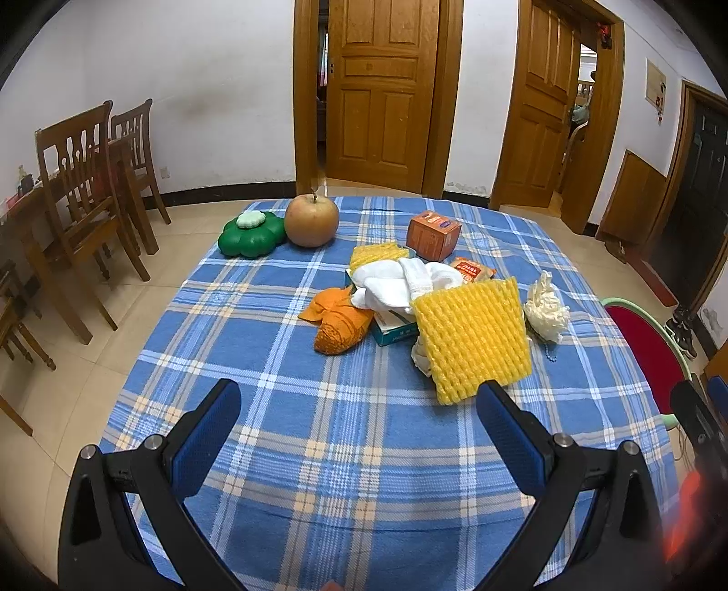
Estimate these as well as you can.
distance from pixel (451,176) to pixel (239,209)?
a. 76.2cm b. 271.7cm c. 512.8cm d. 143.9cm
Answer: d
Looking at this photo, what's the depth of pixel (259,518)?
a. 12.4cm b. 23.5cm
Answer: a
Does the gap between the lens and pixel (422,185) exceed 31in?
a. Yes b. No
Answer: a
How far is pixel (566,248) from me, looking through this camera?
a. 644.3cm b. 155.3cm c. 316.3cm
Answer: b
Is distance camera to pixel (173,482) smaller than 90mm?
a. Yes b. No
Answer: a
